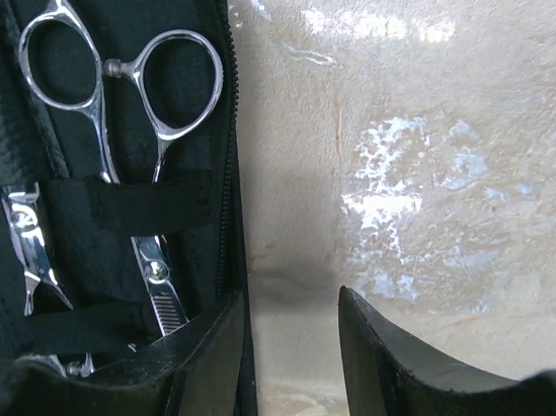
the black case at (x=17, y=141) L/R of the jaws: left
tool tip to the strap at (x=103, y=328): 69mm
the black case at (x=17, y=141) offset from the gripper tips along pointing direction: 19mm
